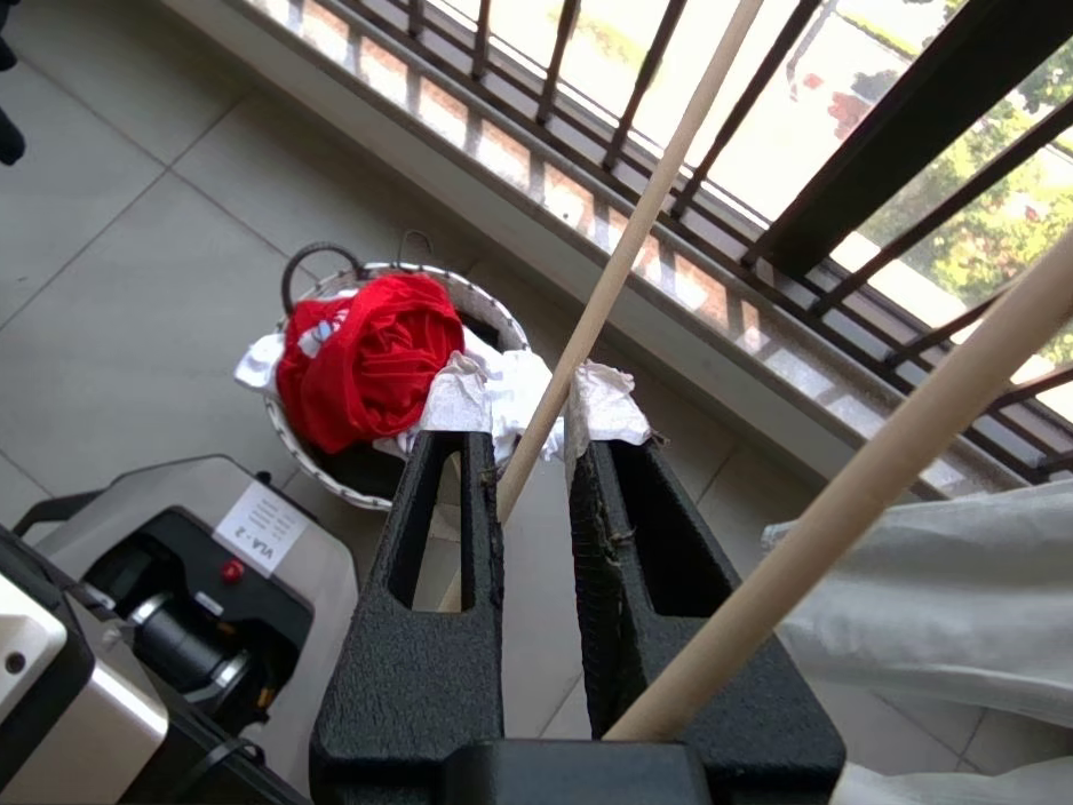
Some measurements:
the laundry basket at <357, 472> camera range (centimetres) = 100.7
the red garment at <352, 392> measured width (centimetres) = 17.9
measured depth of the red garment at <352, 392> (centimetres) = 92.0
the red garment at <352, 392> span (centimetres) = 25.4
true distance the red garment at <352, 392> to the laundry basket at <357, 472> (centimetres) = 13.6
